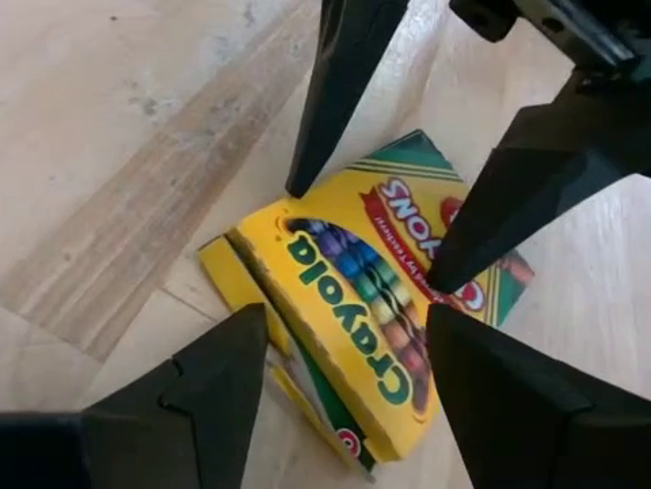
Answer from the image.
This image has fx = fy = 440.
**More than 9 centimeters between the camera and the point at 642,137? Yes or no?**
yes

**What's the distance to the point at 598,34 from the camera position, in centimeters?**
12 centimeters

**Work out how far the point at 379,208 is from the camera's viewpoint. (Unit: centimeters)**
13 centimeters

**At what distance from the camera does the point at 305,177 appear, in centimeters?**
12 centimeters

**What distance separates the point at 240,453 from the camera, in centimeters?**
8 centimeters

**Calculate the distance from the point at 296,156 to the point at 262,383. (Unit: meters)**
0.06 meters

